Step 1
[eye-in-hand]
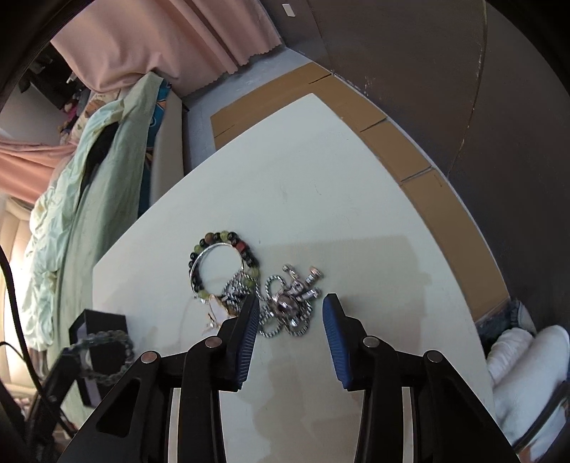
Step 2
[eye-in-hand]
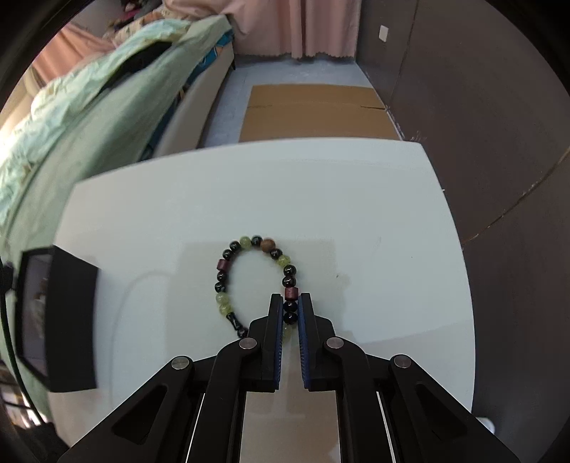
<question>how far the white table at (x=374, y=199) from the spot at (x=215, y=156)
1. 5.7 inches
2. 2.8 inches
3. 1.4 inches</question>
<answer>1.</answer>
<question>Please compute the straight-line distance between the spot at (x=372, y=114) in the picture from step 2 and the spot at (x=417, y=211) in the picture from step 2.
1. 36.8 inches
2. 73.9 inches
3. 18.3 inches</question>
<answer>1.</answer>
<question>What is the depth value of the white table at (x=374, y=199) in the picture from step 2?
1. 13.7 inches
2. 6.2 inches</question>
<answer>2.</answer>
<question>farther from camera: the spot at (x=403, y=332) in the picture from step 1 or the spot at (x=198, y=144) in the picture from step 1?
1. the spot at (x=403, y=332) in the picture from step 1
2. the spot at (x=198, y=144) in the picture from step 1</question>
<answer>2.</answer>
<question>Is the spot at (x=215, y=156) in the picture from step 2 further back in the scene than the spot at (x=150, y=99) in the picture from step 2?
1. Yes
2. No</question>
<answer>2.</answer>
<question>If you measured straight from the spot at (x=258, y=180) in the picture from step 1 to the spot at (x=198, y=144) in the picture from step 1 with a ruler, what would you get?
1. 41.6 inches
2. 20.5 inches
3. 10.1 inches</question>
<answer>1.</answer>
